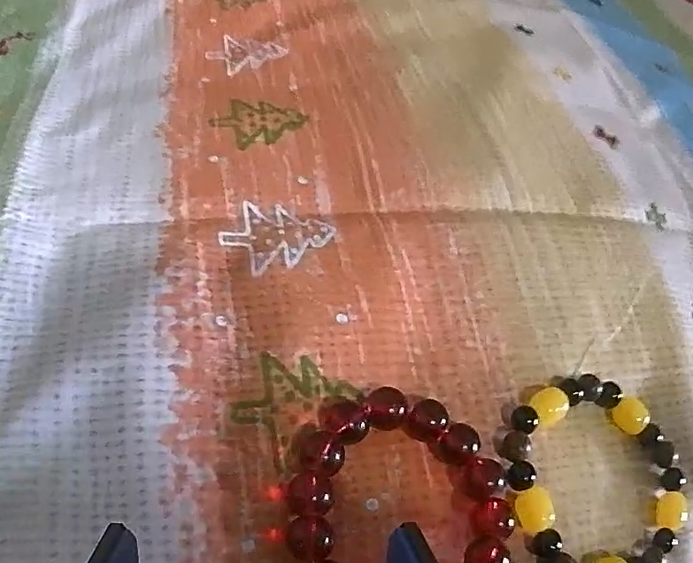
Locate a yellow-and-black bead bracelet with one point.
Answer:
(596, 479)

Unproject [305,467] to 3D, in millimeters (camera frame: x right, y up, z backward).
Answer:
(-11, -53, -148)

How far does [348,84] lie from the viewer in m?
0.262

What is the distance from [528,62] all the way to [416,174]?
15.4 cm

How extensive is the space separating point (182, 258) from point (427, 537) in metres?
0.123

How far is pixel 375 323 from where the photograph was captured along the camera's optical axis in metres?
0.183

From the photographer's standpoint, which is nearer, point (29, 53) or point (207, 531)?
point (207, 531)

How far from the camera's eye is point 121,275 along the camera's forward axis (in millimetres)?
176

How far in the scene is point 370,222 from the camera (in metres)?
0.209

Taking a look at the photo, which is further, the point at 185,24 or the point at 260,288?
the point at 185,24

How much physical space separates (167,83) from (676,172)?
285 mm

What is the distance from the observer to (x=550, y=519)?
15.0 cm

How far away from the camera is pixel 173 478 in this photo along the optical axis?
5.46 inches

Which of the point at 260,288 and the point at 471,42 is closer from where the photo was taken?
the point at 260,288

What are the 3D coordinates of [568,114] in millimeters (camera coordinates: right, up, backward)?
(128, 100, -285)

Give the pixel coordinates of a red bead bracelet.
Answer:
(392,490)

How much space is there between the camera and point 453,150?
24.4 centimetres

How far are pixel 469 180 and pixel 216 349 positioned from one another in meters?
0.134

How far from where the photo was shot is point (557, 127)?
10.80 inches
